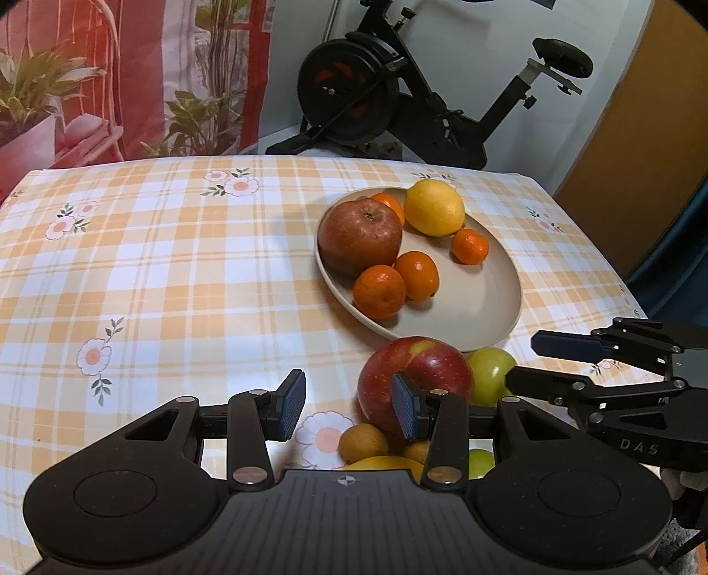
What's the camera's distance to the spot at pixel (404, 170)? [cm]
Roughly 43.1 centimetres
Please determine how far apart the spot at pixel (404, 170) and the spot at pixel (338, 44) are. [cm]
Roughly 100.3 centimetres
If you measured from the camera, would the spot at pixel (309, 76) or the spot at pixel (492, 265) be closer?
The spot at pixel (492, 265)
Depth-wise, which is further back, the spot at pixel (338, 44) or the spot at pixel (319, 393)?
The spot at pixel (338, 44)
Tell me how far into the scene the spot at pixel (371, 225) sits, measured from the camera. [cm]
Roughly 23.9 centimetres
